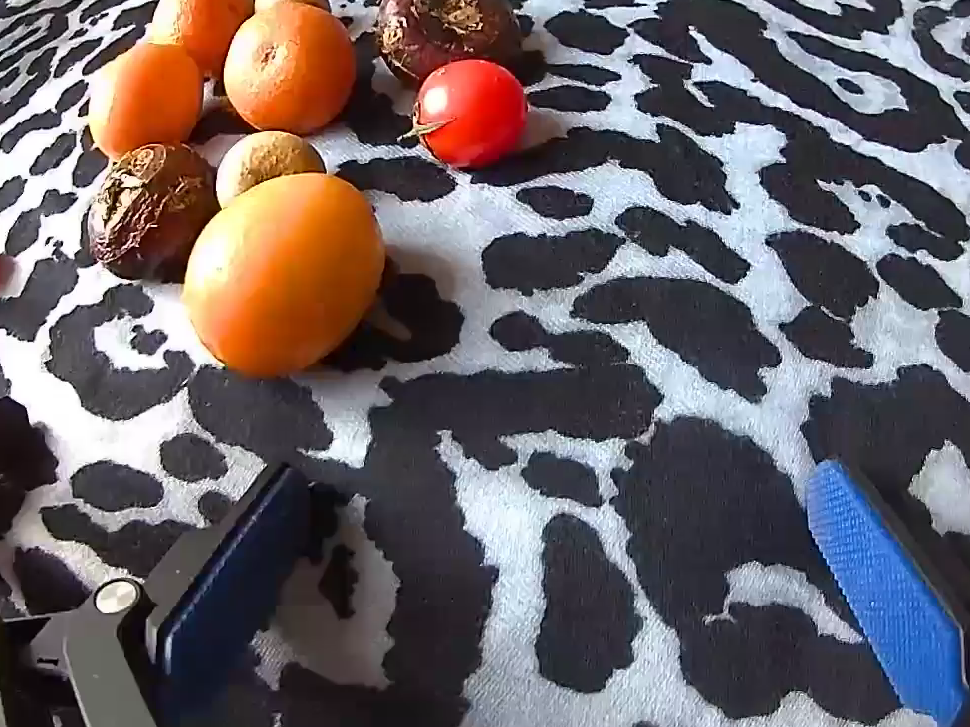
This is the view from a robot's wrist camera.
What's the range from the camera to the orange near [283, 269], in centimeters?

10.5

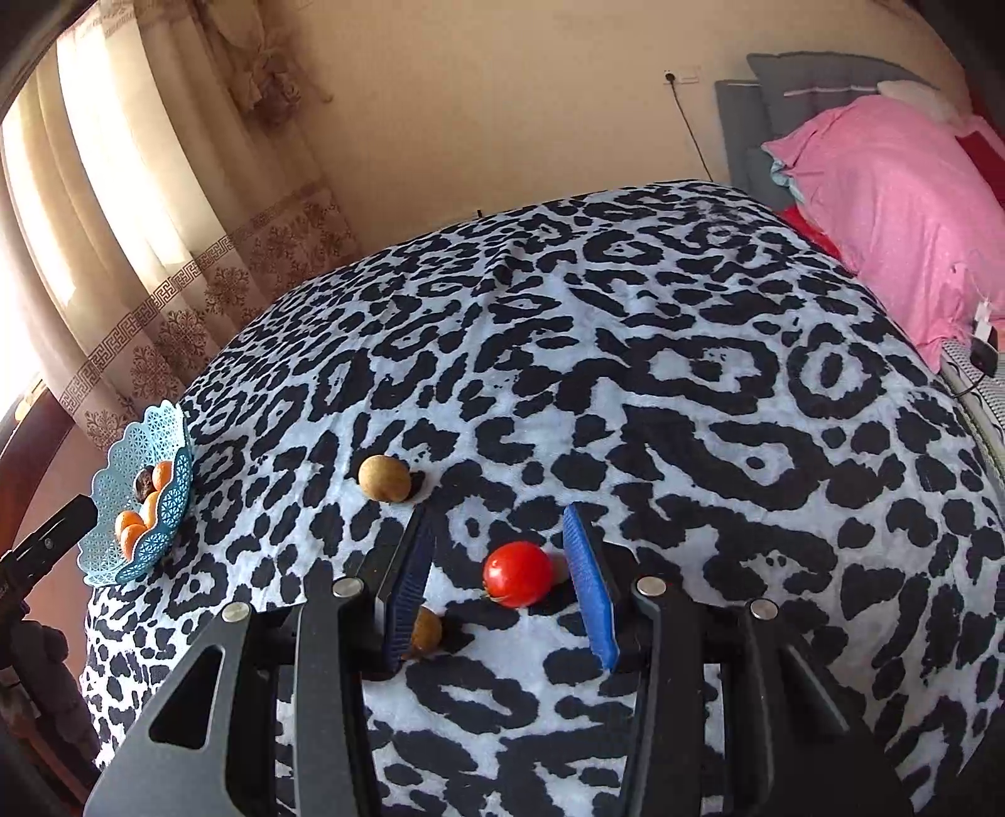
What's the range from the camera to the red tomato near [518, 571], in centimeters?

13.9

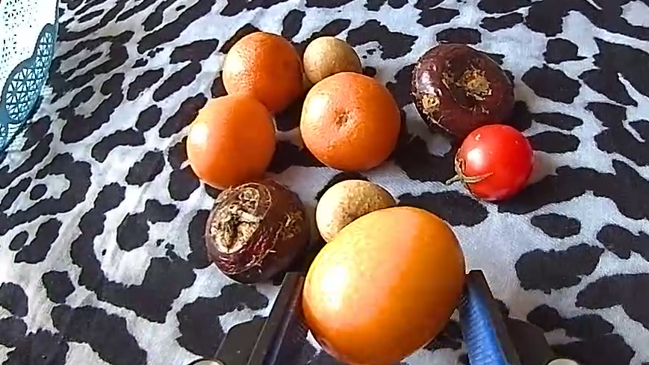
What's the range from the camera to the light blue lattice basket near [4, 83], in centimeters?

20.9

